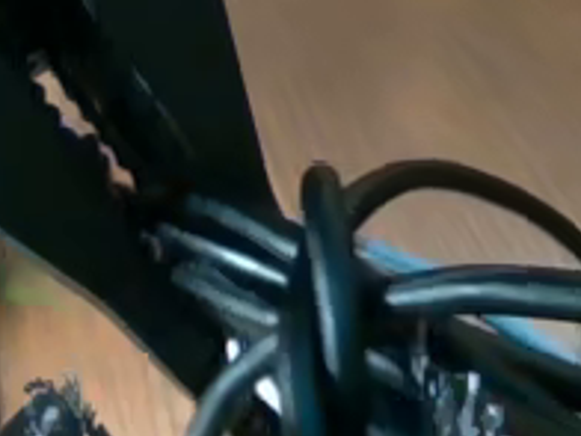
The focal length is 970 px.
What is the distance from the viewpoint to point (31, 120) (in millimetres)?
125

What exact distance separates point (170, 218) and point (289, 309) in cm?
2.9

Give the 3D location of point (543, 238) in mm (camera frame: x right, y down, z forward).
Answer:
(79, 6, 309)

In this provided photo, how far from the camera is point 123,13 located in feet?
0.417

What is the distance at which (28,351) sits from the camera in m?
0.489

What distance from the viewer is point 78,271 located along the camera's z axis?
130mm

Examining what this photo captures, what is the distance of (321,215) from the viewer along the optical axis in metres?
0.112

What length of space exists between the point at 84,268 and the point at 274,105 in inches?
11.30

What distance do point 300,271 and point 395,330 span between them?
1.3cm

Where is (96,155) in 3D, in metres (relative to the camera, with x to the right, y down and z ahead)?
(-0.027, -0.009, 0.130)

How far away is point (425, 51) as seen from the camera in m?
0.361

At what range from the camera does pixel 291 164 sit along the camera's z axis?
0.394m

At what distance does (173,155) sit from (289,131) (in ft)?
0.884

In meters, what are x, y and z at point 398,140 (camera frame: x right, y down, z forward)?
(0.040, -0.029, 0.359)

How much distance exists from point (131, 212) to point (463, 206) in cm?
21.6

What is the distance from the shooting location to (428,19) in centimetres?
36.4

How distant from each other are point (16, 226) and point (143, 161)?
2.0cm

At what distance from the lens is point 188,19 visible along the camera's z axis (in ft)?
0.432
